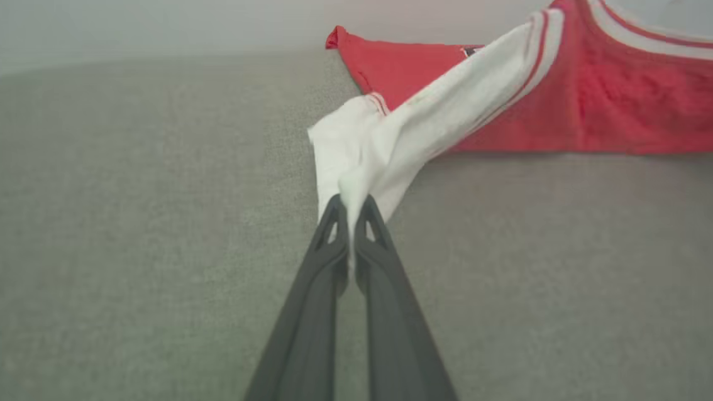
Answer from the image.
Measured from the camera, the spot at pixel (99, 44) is 17.3 inches away.
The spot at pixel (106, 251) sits 6.7 inches from the camera.
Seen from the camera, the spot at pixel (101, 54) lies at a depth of 17.8 inches.
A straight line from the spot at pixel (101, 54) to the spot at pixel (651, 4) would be 38.7 inches long.
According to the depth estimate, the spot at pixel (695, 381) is 6.2 inches from the camera.
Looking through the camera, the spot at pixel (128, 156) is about 8.3 inches away.
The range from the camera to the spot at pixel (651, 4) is 20.8 inches.
